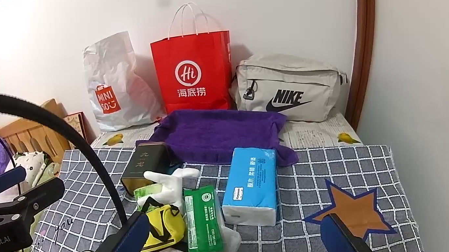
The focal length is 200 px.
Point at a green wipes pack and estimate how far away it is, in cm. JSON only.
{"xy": [203, 221], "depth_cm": 31.2}
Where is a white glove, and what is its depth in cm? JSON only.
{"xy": [169, 184], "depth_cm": 35.0}
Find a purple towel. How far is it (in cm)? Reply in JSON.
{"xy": [222, 133], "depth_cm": 57.0}
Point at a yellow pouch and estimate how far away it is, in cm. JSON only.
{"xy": [163, 228], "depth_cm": 30.1}
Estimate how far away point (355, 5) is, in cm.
49.0
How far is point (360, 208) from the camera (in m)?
0.339
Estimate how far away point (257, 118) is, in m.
0.601
